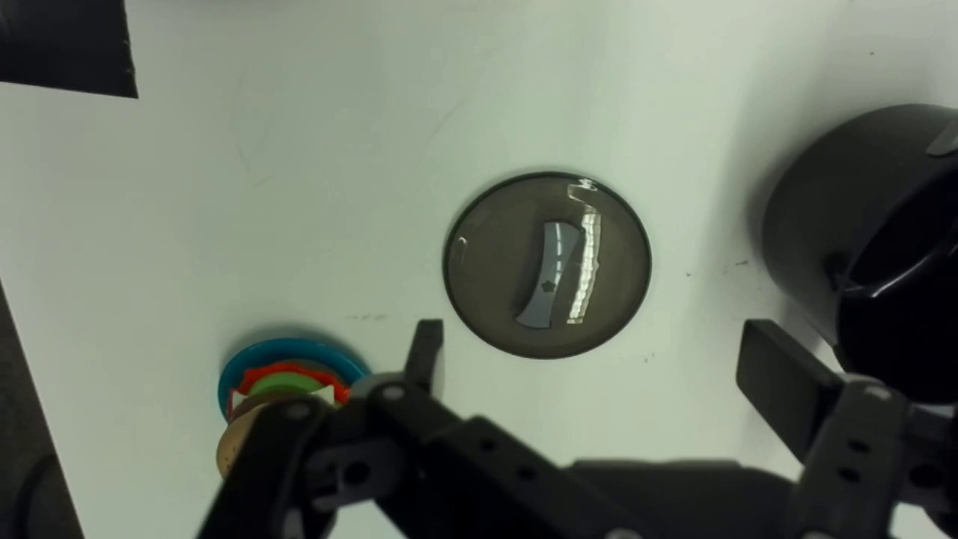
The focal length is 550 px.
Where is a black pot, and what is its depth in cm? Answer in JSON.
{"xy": [859, 229], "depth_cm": 20.2}
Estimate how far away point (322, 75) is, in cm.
26.8
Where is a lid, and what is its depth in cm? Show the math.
Pixel: (547, 264)
Opposite edges: (446, 285), (648, 245)
Size in the image = sqrt((648 - 446)^2 + (285 - 245)^2) = 206 px
True size ≈ 11.4 cm
Distance = focal length * true size / size in the image = 550 * 11.4 / 206 = 30.4 cm
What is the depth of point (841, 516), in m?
0.074
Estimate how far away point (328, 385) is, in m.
0.320
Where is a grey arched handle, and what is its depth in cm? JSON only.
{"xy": [560, 233], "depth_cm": 29.6}
